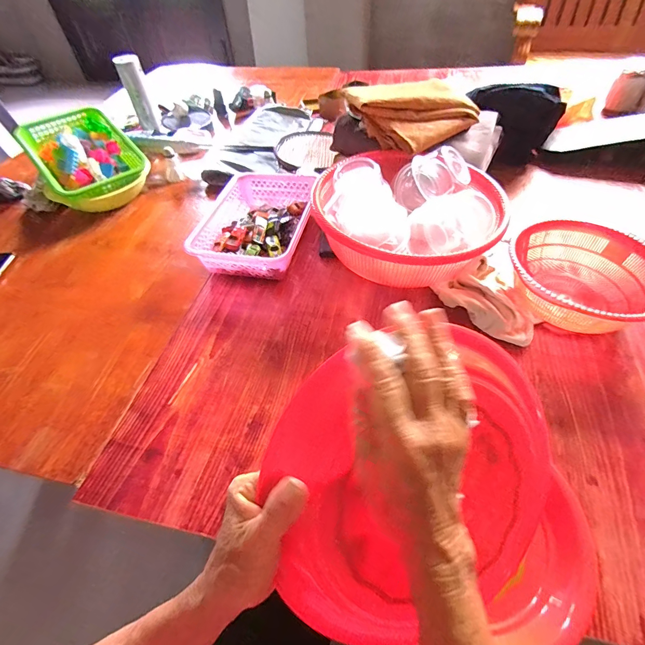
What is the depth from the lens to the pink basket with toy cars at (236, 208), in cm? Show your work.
Edge pixels: (187, 236), (301, 236)
Actual span across the view ~ 24.7 cm
Span in the image = 301 - 187 = 114 px
Focal length ~ 360 px
Depth = focal length * actual span / span in the image = 360 * 24.7 / 114 = 78.0 cm
